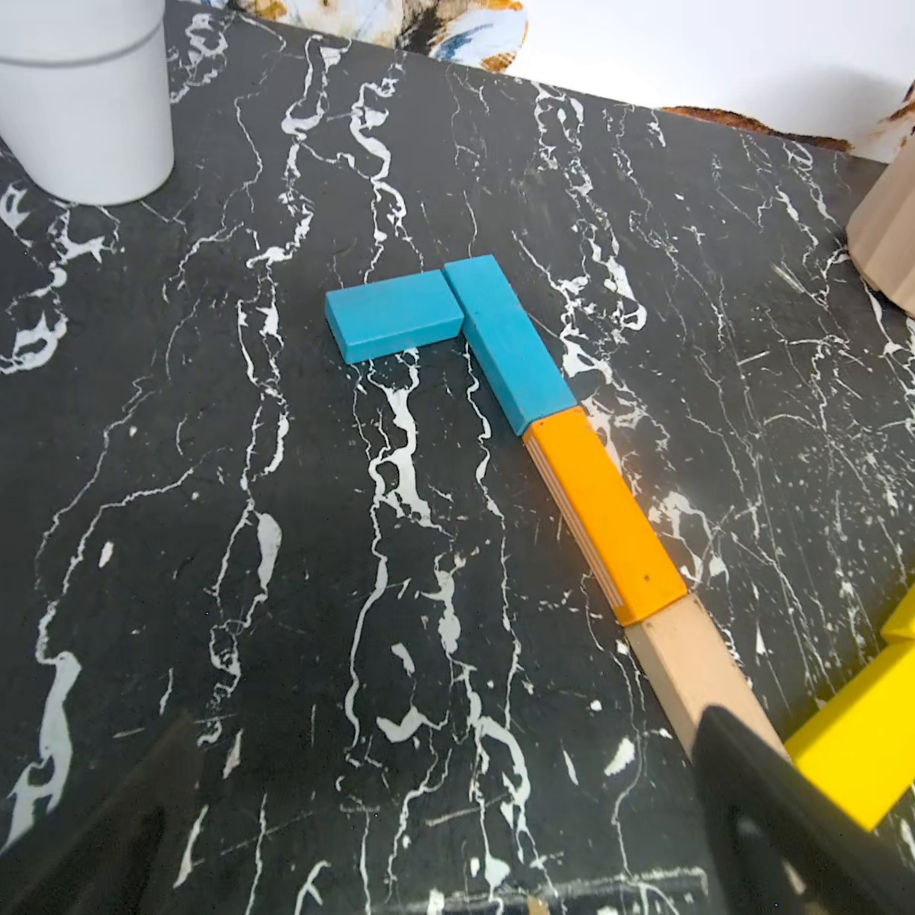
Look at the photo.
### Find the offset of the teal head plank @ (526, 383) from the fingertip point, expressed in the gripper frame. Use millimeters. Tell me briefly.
Looks like 36mm right, 5mm up and 161mm forward.

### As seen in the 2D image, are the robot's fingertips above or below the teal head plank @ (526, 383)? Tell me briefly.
In the 2D image, the robot's fingertips are below the teal head plank @ (526, 383).

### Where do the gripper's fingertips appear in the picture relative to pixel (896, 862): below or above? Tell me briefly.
The gripper's fingertips appear above pixel (896, 862) in the picture.

